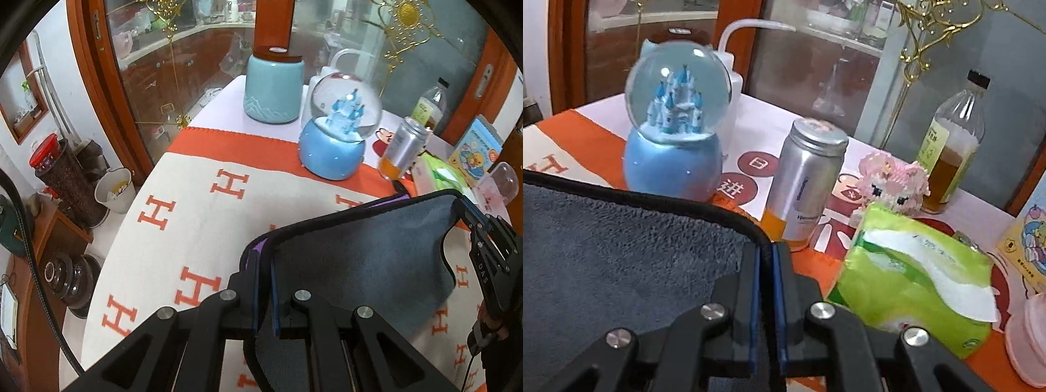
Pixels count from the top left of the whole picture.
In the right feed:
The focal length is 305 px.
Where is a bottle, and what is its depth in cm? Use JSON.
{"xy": [956, 147], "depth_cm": 32.5}
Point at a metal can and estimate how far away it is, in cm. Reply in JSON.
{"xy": [805, 182], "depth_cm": 24.4}
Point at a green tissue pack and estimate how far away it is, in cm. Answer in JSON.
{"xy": [913, 281], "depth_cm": 18.4}
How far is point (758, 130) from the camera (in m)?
0.477
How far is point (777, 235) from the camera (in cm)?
27.1
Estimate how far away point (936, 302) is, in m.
0.173
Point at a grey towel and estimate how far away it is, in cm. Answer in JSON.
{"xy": [565, 267], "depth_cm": 13.7}
